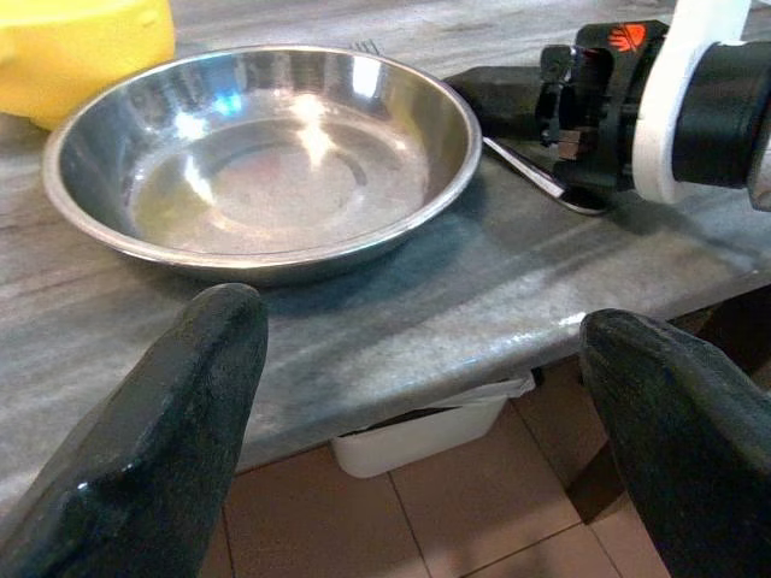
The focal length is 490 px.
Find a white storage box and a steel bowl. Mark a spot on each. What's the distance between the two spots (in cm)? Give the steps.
White storage box: at (466, 420), depth ~ 77.0 cm
Steel bowl: at (260, 165), depth ~ 21.8 cm
Offset in the image plane ~ 31.8 cm
Depth offset = 77.0 - 21.8 = 55.2 cm
Straight-line distance = sqrt(offset in the image plane**2 + depth offset**2) = sqrt(31.8**2 + 55.2**2) = 63.7 cm
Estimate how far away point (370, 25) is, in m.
0.349
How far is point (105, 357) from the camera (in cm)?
15.0
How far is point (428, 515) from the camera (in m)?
0.803
